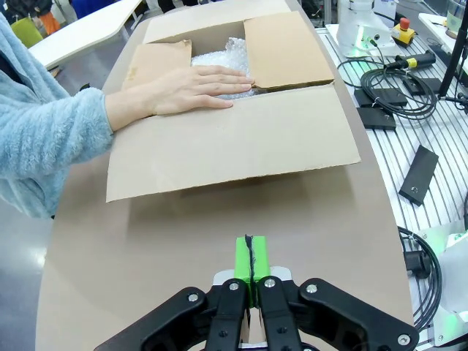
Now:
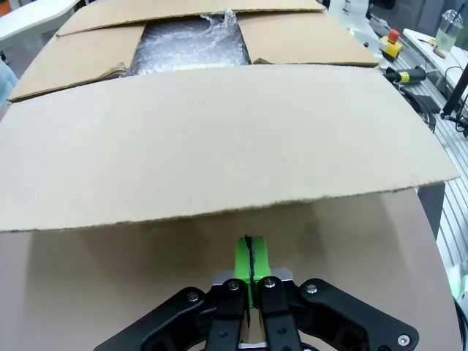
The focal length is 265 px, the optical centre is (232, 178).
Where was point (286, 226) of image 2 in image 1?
[278, 182]
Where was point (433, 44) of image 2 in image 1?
[446, 25]
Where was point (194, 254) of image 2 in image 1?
[226, 198]
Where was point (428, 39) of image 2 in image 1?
[442, 21]
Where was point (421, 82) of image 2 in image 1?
[432, 64]
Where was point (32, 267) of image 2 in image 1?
[131, 214]
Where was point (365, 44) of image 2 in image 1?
[377, 36]
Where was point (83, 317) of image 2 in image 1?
[163, 236]
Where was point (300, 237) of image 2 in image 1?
[286, 188]
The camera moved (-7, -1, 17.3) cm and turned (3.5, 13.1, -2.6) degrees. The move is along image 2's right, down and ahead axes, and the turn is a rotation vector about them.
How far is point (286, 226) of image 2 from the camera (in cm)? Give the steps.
Same point in image 1: (278, 182)
Lens distortion: small
With the camera's turn undone = (278, 182) rotated by (-3.5, -13.1, 2.6) degrees = (216, 199)
Shift in x = 216 - 286 = -70 px
Pixels from centre = 216 - 232 = -16 px
Depth = (focal length * move right - pixels from centre * move ahead) / shift = (265 * (-7) - (-16) * 17.3) / (-70) = (-1855 - (-276.8)) / (-70) = -1578.2 / (-70) = 22.5 cm
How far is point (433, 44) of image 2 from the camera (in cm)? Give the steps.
Same point in image 1: (446, 25)
Lens distortion: too large to triangulate
Estimated depth: about 71.6 cm
